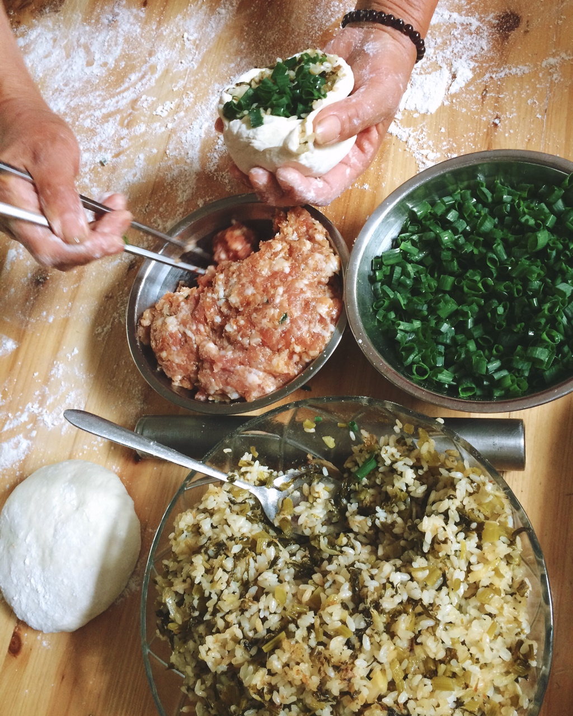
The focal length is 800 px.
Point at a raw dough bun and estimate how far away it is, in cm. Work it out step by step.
Position in the image: (286, 133)
Opposite edges: (227, 150), (350, 92)
Size in pixels = sqrt((350 - 227)^2 + (150 - 92)^2) = 136 px
Real size ≈ 9.3 cm
Distance = focal length * real size / size in pixels = 800 * 9.3 / 136 = 54.7 cm
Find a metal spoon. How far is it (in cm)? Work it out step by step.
Position in the image: (169, 455)
Opposite edges: (64, 416), (332, 495)
Size in pixels = sqrt((332 - 64)^2 + (495 - 416)^2) = 279 px
Real size ≈ 18.5 cm
Distance = focal length * real size / size in pixels = 800 * 18.5 / 279 = 53.0 cm
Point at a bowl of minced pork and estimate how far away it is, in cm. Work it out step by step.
Position in the image: (240, 306)
Opposite edges: (153, 387), (329, 222)
Size in pixels = sqrt((329 - 153)^2 + (387 - 222)^2) = 241 px
Real size ≈ 17.4 cm
Distance = focal length * real size / size in pixels = 800 * 17.4 / 241 = 57.8 cm
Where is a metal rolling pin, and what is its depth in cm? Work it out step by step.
Position in the image: (219, 427)
Opposite edges: (135, 429), (522, 441)
Size in pixels = sqrt((522 - 135)^2 + (441 - 429)^2) = 387 px
Real size ≈ 28.0 cm
Distance = focal length * real size / size in pixels = 800 * 28.0 / 387 = 57.9 cm
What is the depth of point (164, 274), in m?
0.62
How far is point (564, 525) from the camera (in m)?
0.54
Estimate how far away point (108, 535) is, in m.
0.57
